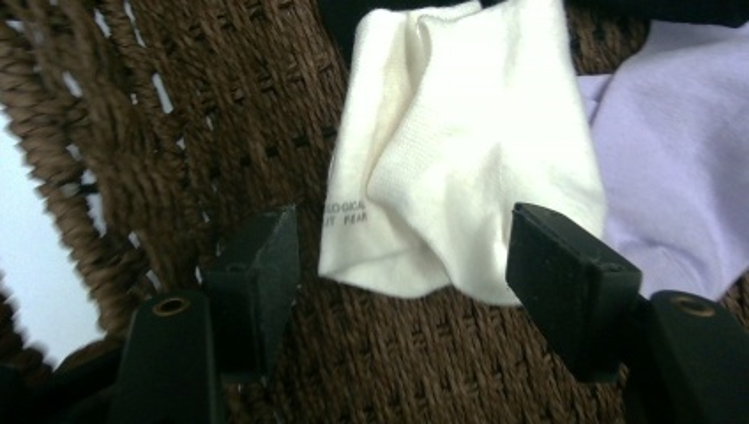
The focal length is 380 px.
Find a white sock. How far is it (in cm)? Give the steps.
Position in the image: (490, 147)
Endpoints: (369, 182), (588, 134)
Span in pixels = √((588 − 369)² + (182 − 134)²) = 224 px
Real span ≈ 7.7 cm
Depth = focal length × real span ÷ span in pixels = 380 × 7.7 ÷ 224 = 13.1 cm
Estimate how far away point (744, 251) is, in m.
0.150
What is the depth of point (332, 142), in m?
0.158
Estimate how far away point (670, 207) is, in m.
0.149
